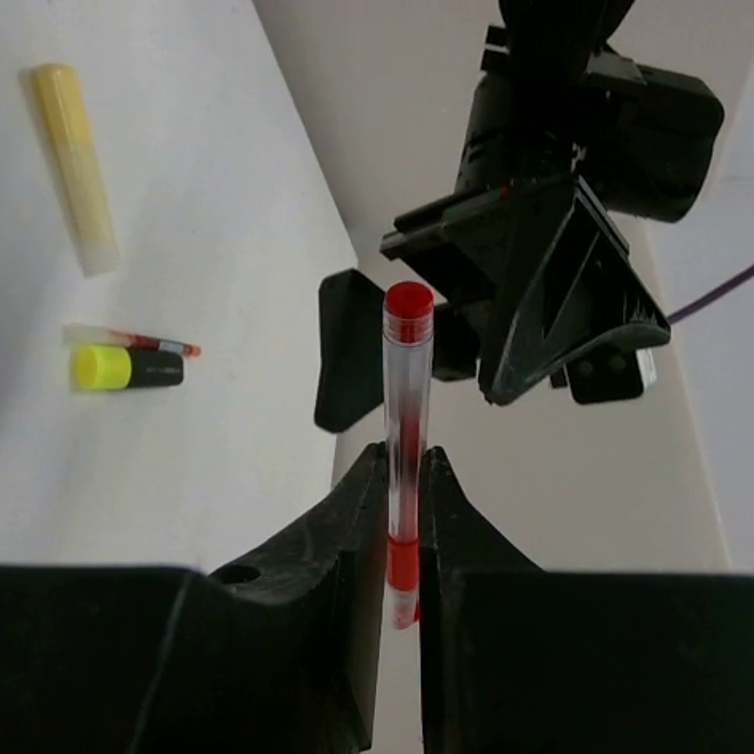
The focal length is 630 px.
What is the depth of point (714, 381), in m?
0.88
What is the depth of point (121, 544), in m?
0.41
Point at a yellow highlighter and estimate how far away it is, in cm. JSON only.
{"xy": [58, 88], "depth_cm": 34.5}
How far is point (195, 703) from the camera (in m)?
0.03
